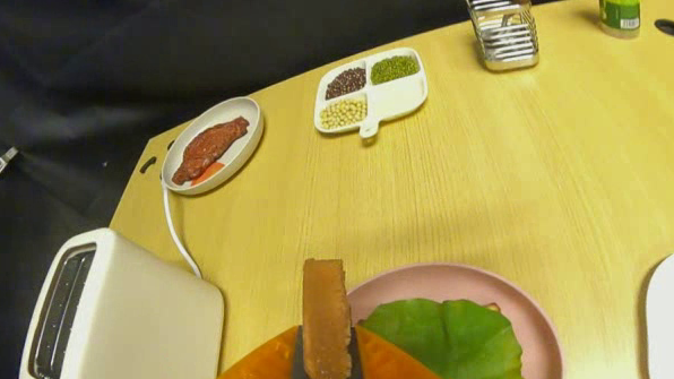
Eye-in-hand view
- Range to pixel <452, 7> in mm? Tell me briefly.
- The range from the camera to pixel <452, 7> is 530 mm.
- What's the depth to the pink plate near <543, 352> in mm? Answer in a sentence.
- The camera's distance to the pink plate near <543, 352> comes out to 203 mm.
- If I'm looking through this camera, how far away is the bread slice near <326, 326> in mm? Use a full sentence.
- From the viewpoint of this photo, the bread slice near <326, 326> is 125 mm away.
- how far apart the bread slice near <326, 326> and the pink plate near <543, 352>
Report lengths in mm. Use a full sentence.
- A straight line from the bread slice near <326, 326> to the pink plate near <543, 352> would be 180 mm long.
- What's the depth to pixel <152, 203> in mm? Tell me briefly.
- Looking through the camera, pixel <152, 203> is about 565 mm away.
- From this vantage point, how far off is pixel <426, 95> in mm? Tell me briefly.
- Pixel <426, 95> is at a depth of 425 mm.
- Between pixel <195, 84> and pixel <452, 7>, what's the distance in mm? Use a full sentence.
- Taking depth into account, pixel <195, 84> and pixel <452, 7> are 504 mm apart.
